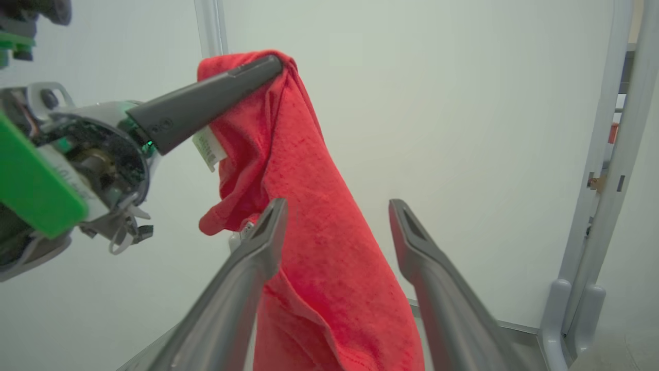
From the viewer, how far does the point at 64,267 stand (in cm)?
45.5

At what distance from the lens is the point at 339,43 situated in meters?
0.615

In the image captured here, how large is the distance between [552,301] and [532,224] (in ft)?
0.629

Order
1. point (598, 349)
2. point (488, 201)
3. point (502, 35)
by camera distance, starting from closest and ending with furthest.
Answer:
point (598, 349), point (502, 35), point (488, 201)

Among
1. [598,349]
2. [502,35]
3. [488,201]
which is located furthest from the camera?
[488,201]

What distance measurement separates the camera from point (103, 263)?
511 mm

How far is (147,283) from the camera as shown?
0.594 metres

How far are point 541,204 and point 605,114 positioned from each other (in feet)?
0.669

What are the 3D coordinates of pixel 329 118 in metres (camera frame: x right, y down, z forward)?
(0.000, -0.180, 0.683)

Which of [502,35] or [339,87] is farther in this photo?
[339,87]

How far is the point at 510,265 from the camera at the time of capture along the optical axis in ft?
1.943

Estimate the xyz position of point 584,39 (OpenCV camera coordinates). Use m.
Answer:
(0.467, -0.267, 0.435)

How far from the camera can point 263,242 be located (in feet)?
0.290

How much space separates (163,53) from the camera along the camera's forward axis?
0.604 metres

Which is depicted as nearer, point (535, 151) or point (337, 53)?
point (535, 151)

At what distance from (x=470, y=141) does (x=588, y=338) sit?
0.513 m

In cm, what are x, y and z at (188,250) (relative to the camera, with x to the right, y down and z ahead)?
(-38.6, 18.0, 68.7)

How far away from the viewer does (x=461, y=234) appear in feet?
2.039

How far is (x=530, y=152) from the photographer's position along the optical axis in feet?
1.708

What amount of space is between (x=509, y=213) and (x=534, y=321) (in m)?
0.289

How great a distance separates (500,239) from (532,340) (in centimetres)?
29.5

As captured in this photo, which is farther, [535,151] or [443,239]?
[443,239]

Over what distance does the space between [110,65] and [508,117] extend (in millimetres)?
844
